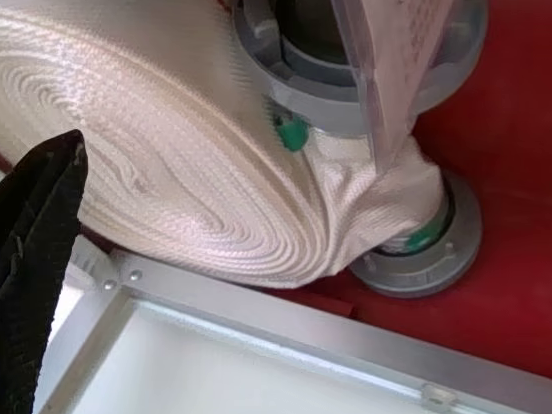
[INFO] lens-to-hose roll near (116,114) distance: 30.5 cm
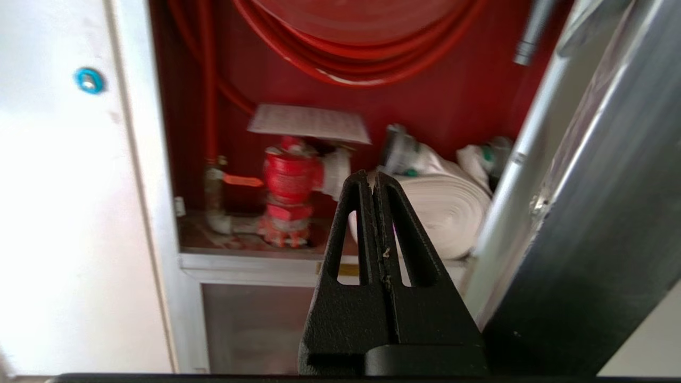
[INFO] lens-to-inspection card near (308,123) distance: 60.0 cm
